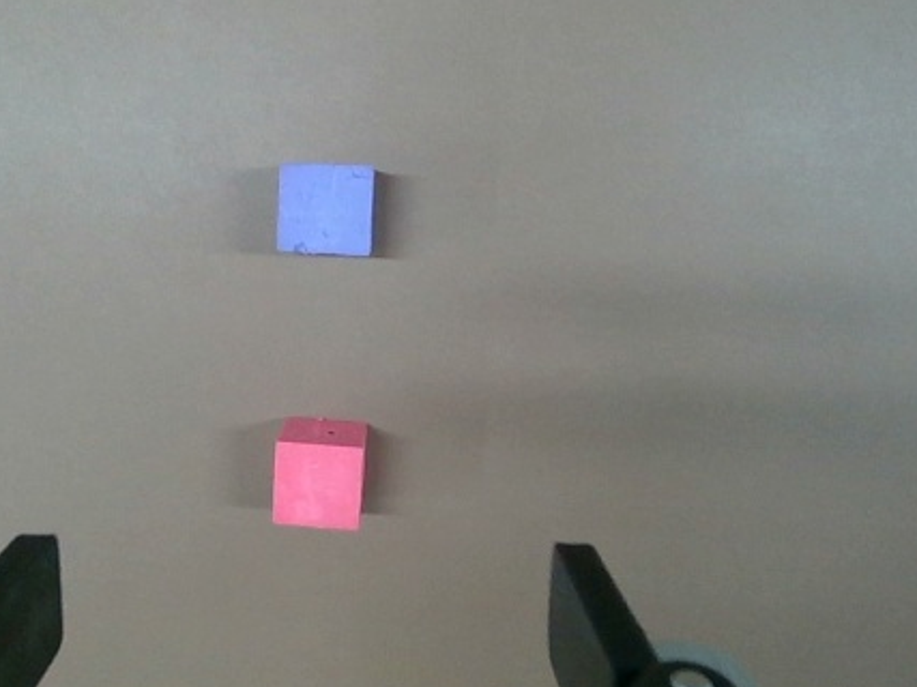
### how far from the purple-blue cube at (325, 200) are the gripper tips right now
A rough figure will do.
about 40 cm

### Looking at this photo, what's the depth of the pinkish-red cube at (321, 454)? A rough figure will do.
about 57 cm

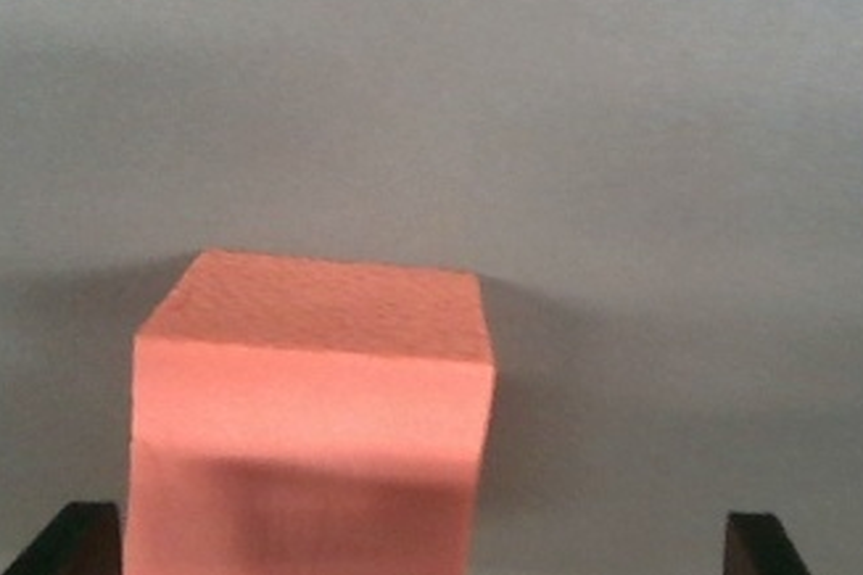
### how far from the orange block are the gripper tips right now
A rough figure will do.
about 3 cm

